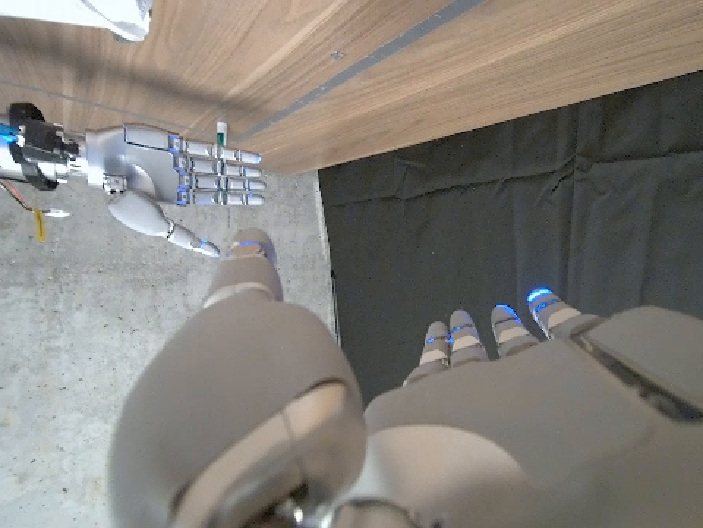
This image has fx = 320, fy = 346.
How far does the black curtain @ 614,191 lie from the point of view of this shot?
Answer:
Approx. 46 centimeters.
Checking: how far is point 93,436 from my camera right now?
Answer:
Approx. 71 centimeters.
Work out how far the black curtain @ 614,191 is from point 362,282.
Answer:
Approx. 64 centimeters.
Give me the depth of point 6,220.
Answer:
Approx. 66 centimeters.
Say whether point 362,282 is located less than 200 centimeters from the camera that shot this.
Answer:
Yes.
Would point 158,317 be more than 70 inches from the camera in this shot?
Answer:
No.
